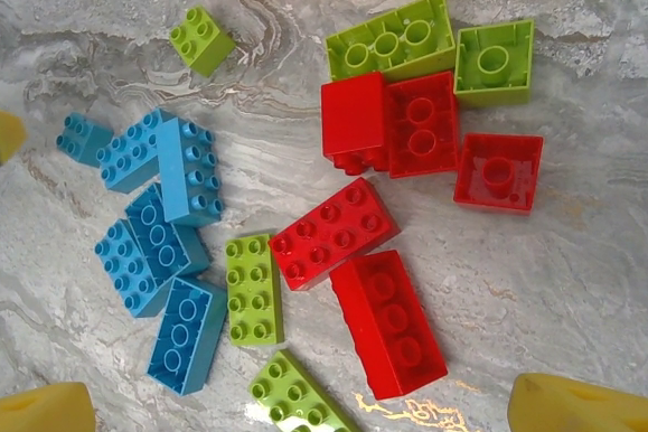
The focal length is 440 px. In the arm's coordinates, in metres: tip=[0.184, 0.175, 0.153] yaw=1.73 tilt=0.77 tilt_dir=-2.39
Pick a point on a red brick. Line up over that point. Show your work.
Red brick: at (386, 322)
Spot straight below the gripper: (430, 349)
Offset right in the image: about -0.016 m
Offset up in the image: about 0.013 m
Image right, in the arm's axes = (cos(yaw), sin(yaw)) = (cos(1.73), sin(1.73)) = (-0.159, 0.987)
Image up, in the arm's axes = (-sin(yaw), cos(yaw)) = (-0.987, -0.159)
Move = offset right * image right + offset up * image up = -0.016 * (-0.159, 0.987) + 0.013 * (-0.987, -0.159) = (-0.010, -0.018) m
Goal = tip + move = (0.184, 0.175) + (-0.010, -0.018) = (0.174, 0.157) m
Length of the move = sqrt((-0.010)^2 + (-0.018)^2) = 0.021 m
Lined up before moving (within 0.02 m)? 0.021 >= 0.02, so no
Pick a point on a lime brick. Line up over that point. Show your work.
Lime brick: at (304, 413)
Spot straight below the gripper: (430, 349)
Offset right in the image: about -0.069 m
Offset up in the image: about -0.036 m
Image right, in the arm's axes = (cos(yaw), sin(yaw)) = (cos(1.73), sin(1.73)) = (-0.159, 0.987)
Image up, in the arm's axes = (-sin(yaw), cos(yaw)) = (-0.987, -0.159)
Move = offset right * image right + offset up * image up = -0.069 * (-0.159, 0.987) + (-0.036) * (-0.987, -0.159) = (0.047, -0.062) m
Goal = tip + move = (0.184, 0.175) + (0.047, -0.062) = (0.231, 0.113) m
Length of the move = sqrt(0.047^2 + (-0.062)^2) = 0.078 m
Lined up before moving (within 0.02 m)? 0.078 >= 0.02, so no
